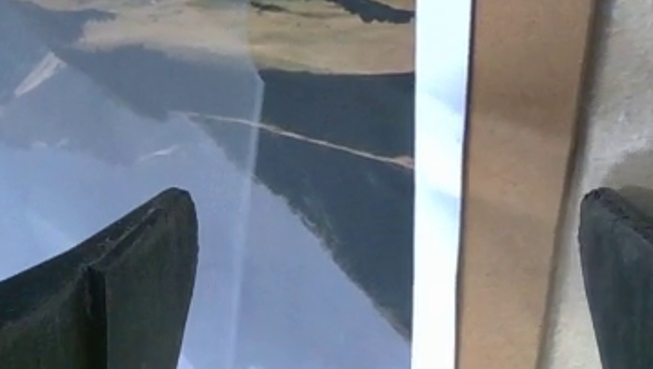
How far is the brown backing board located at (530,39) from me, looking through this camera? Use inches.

5.6 in from the camera.

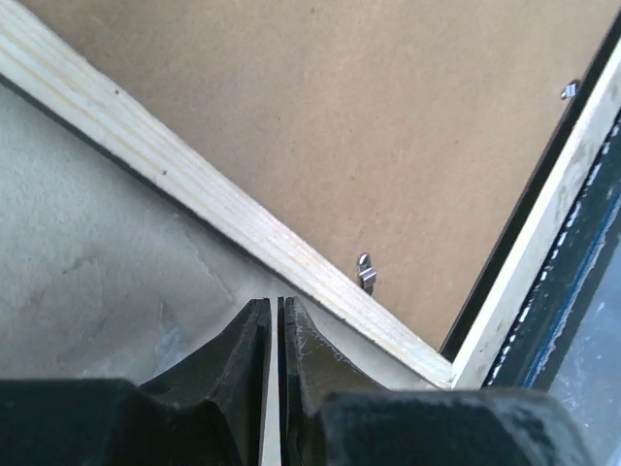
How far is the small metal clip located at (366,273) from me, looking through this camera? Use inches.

7.5 in from the camera.

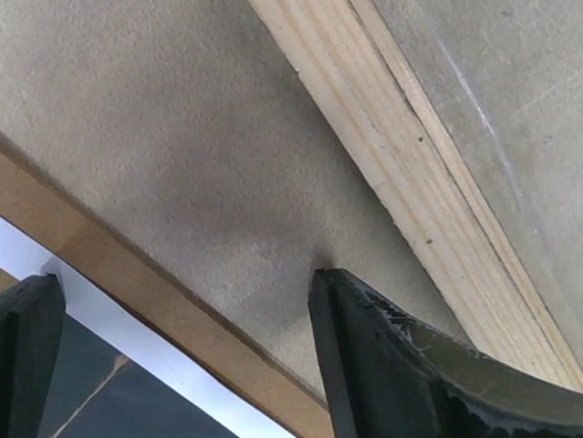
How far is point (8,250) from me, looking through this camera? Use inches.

5.5 in from the camera.

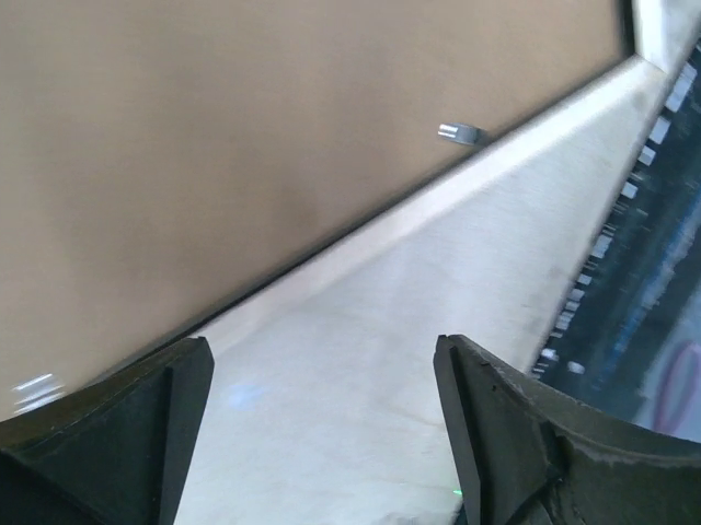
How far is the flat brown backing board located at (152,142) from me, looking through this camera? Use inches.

6.6 in from the camera.

